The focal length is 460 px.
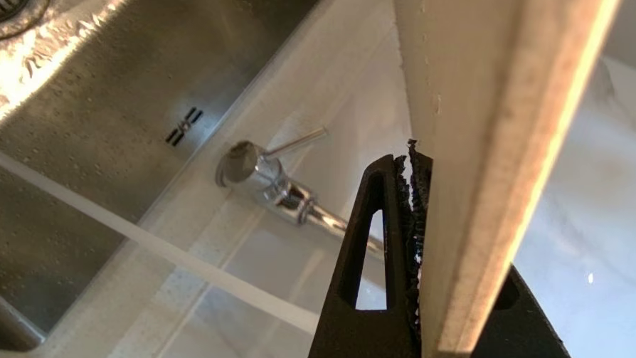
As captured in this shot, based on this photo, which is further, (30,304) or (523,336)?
(30,304)

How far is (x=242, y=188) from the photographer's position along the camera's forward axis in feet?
1.667

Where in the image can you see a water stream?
[126, 232]

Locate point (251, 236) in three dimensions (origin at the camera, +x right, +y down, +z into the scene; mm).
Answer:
(-82, 73, 595)

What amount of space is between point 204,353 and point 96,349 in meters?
0.112

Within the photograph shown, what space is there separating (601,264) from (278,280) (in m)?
0.410

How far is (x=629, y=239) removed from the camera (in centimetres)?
55.4

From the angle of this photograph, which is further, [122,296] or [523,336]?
[122,296]

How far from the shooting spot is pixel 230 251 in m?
0.589

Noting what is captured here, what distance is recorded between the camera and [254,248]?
59.1cm

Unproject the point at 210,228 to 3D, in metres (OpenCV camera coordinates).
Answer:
(-0.133, 0.062, 0.593)

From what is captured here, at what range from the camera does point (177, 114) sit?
0.549m

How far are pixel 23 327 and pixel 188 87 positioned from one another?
0.294 metres

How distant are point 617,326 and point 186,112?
0.569m

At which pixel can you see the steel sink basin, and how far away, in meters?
(126, 92), 0.557 meters

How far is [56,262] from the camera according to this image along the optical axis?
49.3cm

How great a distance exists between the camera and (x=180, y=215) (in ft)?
1.761

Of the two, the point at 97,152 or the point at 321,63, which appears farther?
the point at 321,63

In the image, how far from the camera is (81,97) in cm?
55.4
